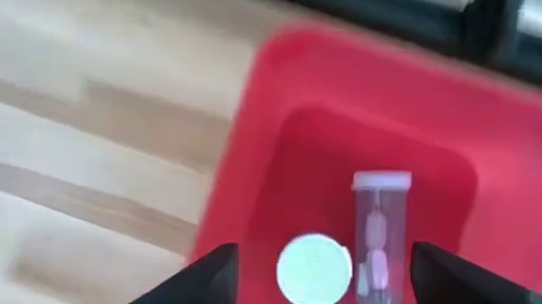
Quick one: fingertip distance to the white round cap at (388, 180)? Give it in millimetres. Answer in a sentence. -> I'd put it at 91 millimetres.
